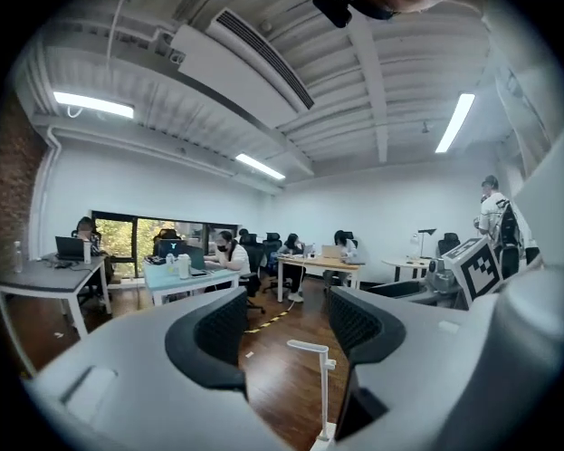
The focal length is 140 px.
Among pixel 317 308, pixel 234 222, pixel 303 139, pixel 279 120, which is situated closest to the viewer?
pixel 279 120

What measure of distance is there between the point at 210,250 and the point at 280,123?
127.45 inches

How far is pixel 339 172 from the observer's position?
9.535 ft

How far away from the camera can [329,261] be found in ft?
5.99

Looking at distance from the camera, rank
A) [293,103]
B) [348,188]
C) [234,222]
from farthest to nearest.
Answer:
1. [234,222]
2. [348,188]
3. [293,103]

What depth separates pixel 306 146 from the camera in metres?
2.57

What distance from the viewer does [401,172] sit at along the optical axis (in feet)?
6.99

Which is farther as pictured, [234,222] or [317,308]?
[234,222]

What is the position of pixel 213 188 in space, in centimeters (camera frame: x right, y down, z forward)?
(-172.2, -91.2, 316.3)

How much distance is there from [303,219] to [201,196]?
2587 mm

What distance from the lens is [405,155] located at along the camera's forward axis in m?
2.00

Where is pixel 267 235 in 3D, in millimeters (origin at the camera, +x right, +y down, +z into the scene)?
(-285, 205, 2671)

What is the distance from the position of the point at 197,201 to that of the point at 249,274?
2.43m

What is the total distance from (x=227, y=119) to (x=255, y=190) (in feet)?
8.00

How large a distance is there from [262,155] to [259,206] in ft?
5.70

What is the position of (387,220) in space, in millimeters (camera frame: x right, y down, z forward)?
(2110, -96, 2302)

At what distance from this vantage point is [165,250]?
1351 millimetres

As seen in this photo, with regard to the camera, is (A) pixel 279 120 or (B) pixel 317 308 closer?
(A) pixel 279 120

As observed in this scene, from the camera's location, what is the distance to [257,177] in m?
3.33

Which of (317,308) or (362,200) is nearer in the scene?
(317,308)

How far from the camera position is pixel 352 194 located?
2772mm

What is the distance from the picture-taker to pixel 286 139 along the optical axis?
7.558 ft

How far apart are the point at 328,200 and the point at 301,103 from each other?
7.297 ft
